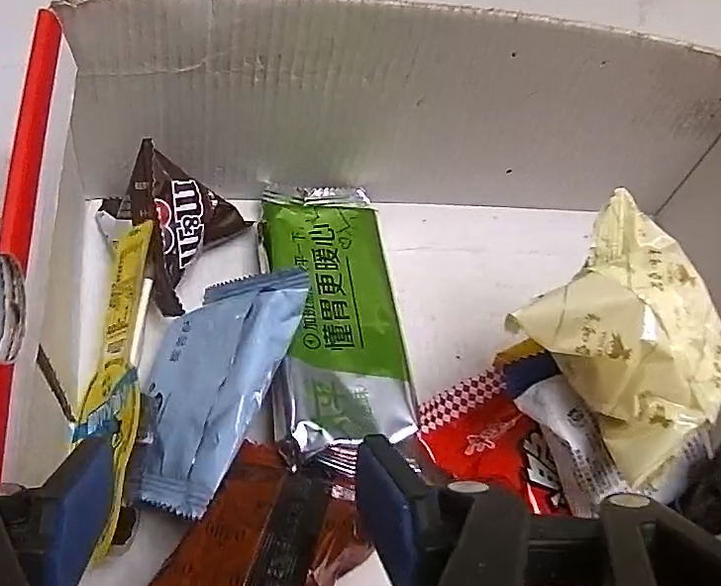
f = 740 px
Question: What's the camera's distance to the point at (70, 347) in millimetres? Tell me briefly.
Answer: About 250mm.

Question: Please tell me the depth of the point at (498, 474) as seen from the camera. Report lengths in millimetres. Tell me briefly.
Answer: Depth: 249mm.

Question: What's the depth to the point at (158, 344) in millimetres? Tell me briefly.
Answer: Roughly 277mm from the viewpoint.

Question: distance from the point at (70, 347) to the point at (158, 344) in millimetres? Tell me briefly.
Answer: Roughly 37mm in a straight line.

Question: Give an estimate of the distance between the point at (241, 540) and the point at (498, 474). Report lengths in millimetres. Tell me briefly.
Answer: The distance is about 96mm.

Question: So how far away from us is the point at (357, 38) in this picture in millimetres? Tell me briefly.
Answer: 244mm from the camera.

Question: How much distance separates the camera from the point at (241, 540) in millimetres? Tell me briefly.
Answer: Roughly 198mm.

Question: How far from the point at (357, 38) is the point at (503, 134) in millimetres? Tell me briefly.
Answer: Close to 82mm.

